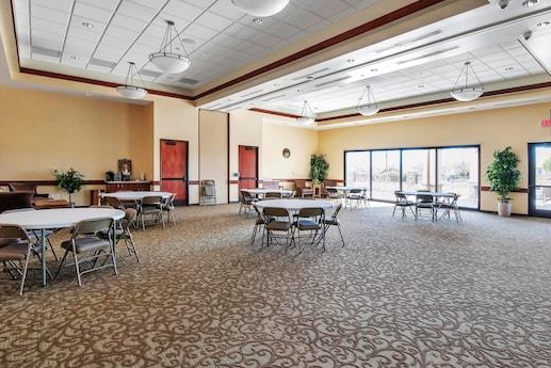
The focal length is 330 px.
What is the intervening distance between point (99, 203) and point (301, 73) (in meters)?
7.03

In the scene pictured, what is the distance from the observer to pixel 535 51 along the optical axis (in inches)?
230

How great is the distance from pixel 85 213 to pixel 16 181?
723 centimetres

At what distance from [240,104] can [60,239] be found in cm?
705

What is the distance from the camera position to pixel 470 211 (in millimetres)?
11339

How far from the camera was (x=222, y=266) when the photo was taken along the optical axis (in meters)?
4.90

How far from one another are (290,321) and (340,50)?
5.58m

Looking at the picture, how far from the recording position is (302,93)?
10.5 meters

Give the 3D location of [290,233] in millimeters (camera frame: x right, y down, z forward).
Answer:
(338, 1077, 7133)

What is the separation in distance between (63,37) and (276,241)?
22.1ft

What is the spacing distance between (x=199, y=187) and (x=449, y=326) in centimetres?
1059

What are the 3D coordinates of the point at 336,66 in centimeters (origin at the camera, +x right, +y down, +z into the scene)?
(143, -274, 755)

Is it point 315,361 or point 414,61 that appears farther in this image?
point 414,61

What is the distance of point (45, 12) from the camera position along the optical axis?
21.2 ft

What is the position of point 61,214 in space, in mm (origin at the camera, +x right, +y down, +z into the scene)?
(-3000, 435, 4702)

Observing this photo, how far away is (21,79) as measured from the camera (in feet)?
30.4

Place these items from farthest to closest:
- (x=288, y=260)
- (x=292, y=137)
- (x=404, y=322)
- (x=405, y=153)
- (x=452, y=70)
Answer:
(x=292, y=137)
(x=405, y=153)
(x=452, y=70)
(x=288, y=260)
(x=404, y=322)

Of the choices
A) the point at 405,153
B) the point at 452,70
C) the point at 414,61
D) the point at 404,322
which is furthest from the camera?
the point at 405,153

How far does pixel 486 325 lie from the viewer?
118 inches

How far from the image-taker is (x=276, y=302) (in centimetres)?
359

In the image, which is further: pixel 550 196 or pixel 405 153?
pixel 405 153

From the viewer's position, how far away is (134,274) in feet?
14.9

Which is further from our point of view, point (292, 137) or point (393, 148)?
point (292, 137)
